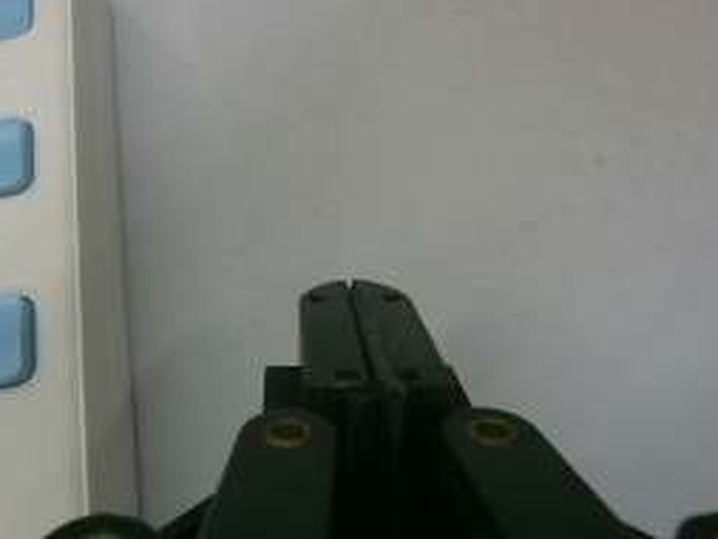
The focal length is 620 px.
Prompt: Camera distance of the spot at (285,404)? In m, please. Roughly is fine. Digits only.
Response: 0.09

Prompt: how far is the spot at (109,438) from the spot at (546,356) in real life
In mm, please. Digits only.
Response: 99

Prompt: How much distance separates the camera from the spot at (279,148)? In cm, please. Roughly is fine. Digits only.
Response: 17

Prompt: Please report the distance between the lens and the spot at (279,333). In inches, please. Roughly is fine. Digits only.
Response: 6

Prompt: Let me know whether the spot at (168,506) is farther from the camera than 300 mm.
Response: No

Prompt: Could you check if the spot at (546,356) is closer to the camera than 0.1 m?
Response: No

